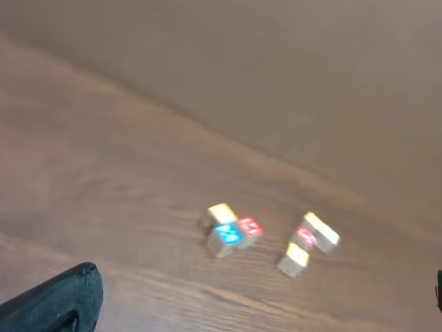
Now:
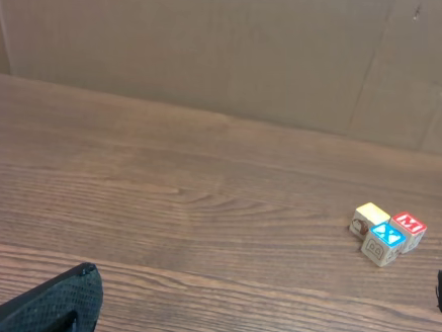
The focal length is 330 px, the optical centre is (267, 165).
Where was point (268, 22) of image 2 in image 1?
[177, 13]
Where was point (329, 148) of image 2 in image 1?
[207, 143]
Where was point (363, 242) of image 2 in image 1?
[208, 236]
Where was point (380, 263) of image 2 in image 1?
[217, 255]
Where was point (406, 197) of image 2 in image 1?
[257, 201]
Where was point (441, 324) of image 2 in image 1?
[247, 307]
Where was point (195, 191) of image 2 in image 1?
[63, 164]
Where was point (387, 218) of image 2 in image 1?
[233, 219]
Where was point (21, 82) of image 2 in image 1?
out of view
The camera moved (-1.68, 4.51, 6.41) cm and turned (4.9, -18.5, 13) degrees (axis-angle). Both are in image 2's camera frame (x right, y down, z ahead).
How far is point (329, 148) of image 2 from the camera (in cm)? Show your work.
Match in image 1: (207, 143)
Lens distortion: small
Corrected for the turn = (207, 143) rotated by (-4.9, 18.5, -13) degrees = (314, 173)
Parallax in y = 173 - 148 = 25 px
Pixels from centre = 173 - 165 = 8 px
Depth = (focal length · move down - pixels from centre · move ahead) / parallax = (330 · 4.51 - 8 · 6.41) / 25 = (1488.3 - 51.28) / 25 = 1437.02 / 25 = 57.5 cm
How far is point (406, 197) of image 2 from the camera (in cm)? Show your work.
Match in image 1: (257, 201)
Lens distortion: small
Corrected for the turn = (257, 201) rotated by (-4.9, 18.5, -13) degrees = (379, 221)
Parallax in x = 379 - 406 = -27 px
Pixels from centre = 379 - 267 = 112 px
Depth = (focal length · move right - pixels from centre · move ahead) / parallax = (330 · (-1.68) - 112 · 6.41) / (-27) = (-554.4 - 717.92) / (-27) = -1272.32 / (-27) = 47.1 cm
